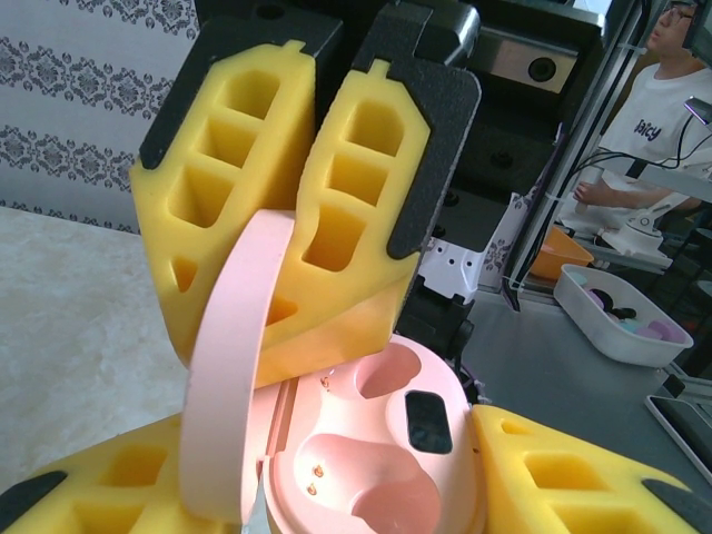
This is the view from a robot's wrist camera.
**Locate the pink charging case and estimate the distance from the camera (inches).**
column 378, row 445, 3.0 inches

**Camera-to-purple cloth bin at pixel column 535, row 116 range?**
I don't see any purple cloth bin in this image.

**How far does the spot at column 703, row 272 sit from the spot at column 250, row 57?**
approx. 141.2 inches

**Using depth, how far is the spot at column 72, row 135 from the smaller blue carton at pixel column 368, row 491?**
There isn't a smaller blue carton in this view.

